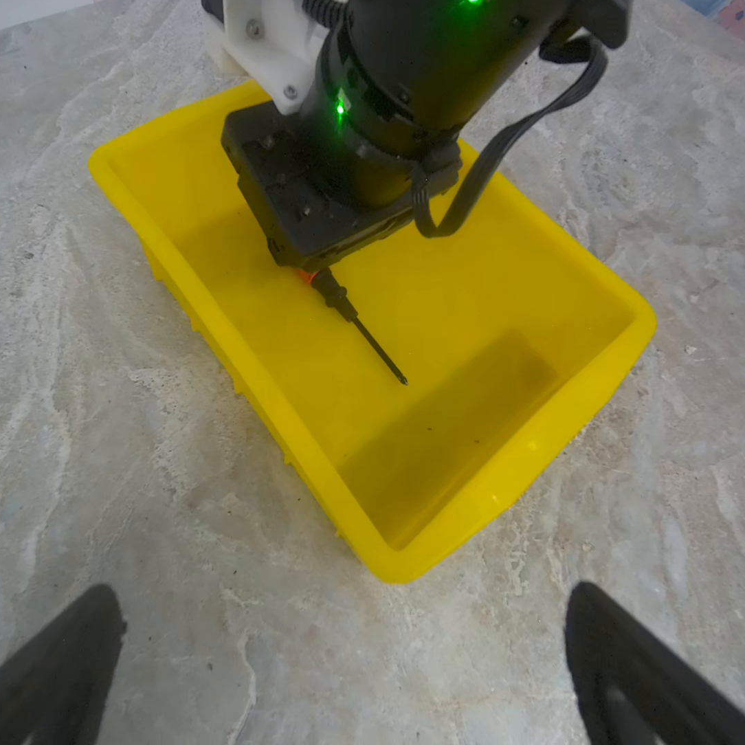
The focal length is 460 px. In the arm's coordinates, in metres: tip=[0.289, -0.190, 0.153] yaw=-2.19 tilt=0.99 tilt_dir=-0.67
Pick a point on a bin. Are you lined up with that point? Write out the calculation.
Bin: pixel (579, 385)
Where the gripper would land if lowered vertically: (321, 615)
Offset right in the picture: about 0.109 m
Offset up in the picture: about 0.080 m
Picture right, in the arm's axes = (cos(yaw), sin(yaw)) = (cos(-2.19), sin(-2.19)) = (-0.580, -0.814)
Picture up, in the arm's axes = (-sin(yaw), cos(yaw)) = (0.814, -0.580)
Move = offset right * picture right + offset up * picture up = 0.109 * (-0.580, -0.814) + 0.080 * (0.814, -0.580) = (0.002, -0.135) m
Target = tip + move = (0.289, -0.190) + (0.002, -0.135) = (0.291, -0.325) m
Distance to move = sqrt(0.002^2 + (-0.135)^2) = 0.135 m
Lined up (within 0.02 m)? 0.135 >= 0.02, so no
